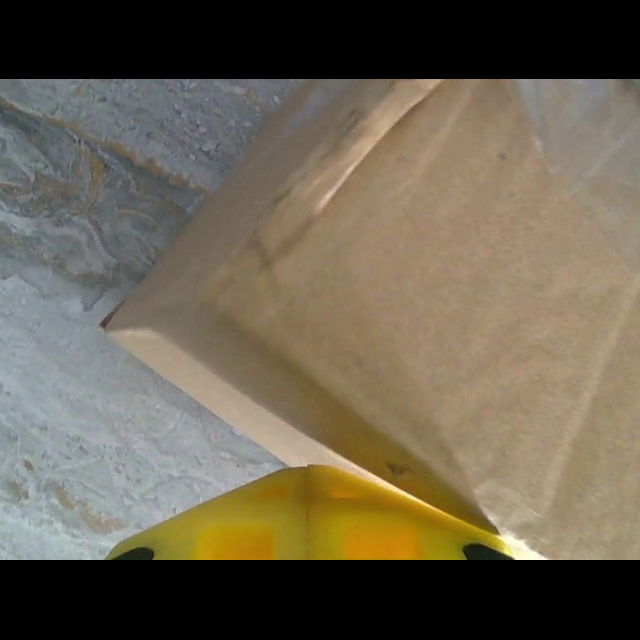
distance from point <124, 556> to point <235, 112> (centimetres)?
20.1
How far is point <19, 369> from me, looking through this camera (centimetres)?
18.2
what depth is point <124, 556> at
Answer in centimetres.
6.1
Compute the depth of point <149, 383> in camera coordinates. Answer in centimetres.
20.3
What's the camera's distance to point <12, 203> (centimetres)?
18.1
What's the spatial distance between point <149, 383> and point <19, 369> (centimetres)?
4.9
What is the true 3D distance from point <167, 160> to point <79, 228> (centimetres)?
4.7
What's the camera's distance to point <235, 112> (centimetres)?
22.0
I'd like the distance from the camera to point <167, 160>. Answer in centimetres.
20.7
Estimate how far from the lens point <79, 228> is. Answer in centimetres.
19.2
